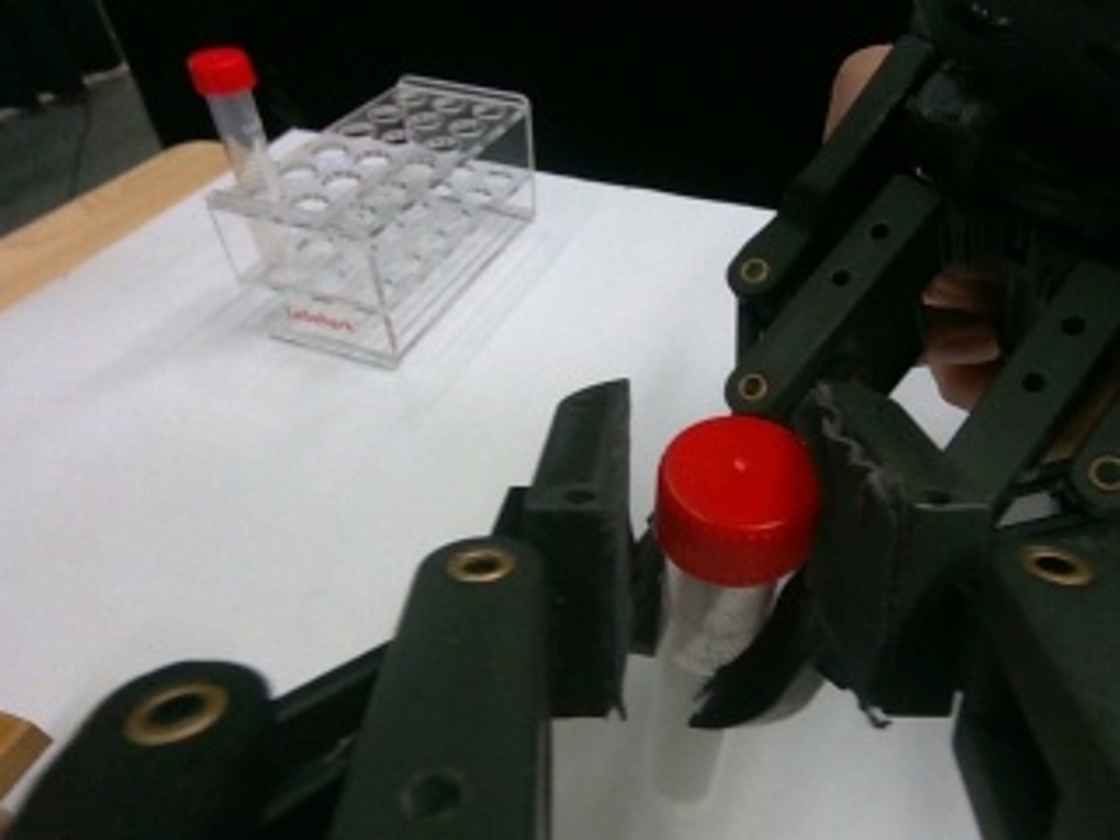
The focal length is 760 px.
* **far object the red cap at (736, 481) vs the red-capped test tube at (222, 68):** The red-capped test tube.
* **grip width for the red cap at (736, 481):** 2 cm.
